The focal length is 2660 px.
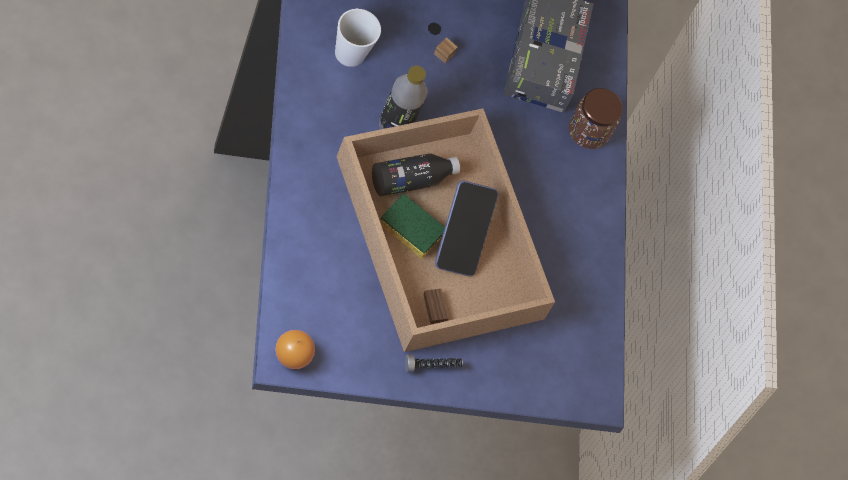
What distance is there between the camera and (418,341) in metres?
4.470

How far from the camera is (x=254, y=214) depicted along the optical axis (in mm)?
5596

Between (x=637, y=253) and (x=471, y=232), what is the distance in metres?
0.775

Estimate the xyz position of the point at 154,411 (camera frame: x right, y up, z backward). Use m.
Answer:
(-0.544, -0.346, -5.362)

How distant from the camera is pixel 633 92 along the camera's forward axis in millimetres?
5920

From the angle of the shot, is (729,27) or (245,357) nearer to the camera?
(729,27)

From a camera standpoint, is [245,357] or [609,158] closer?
[609,158]

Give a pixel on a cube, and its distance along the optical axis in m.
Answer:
[445, 50], 4.735 m

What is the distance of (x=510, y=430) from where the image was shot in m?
5.507

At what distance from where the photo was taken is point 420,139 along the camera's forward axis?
465.3cm

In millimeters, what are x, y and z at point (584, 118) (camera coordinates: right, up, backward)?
(282, 214, -4671)

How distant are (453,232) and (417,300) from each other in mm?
132

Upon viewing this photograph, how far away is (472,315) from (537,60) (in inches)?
20.55

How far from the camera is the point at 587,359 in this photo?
4563mm

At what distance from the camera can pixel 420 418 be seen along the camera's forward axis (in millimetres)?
5477

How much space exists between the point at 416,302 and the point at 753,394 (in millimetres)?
598

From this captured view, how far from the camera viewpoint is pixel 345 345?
4.480 metres

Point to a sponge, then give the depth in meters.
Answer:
[412, 225], 4.569 meters

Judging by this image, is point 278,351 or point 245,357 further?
point 245,357
